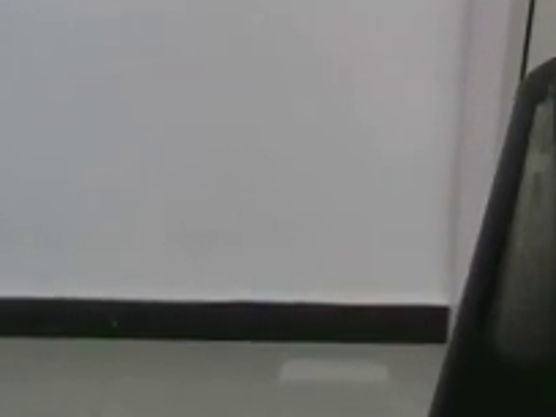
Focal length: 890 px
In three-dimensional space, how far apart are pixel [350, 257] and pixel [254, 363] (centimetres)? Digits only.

14.9

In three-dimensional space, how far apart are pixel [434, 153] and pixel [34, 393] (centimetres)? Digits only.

42.7

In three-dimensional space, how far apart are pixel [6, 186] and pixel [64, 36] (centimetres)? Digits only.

16.4

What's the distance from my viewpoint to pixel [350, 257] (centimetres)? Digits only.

80.7

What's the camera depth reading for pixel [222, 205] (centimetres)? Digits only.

77.5

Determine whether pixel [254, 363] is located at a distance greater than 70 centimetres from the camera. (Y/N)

Y

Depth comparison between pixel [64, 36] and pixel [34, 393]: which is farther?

pixel [34, 393]

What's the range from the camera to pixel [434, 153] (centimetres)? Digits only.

70.7

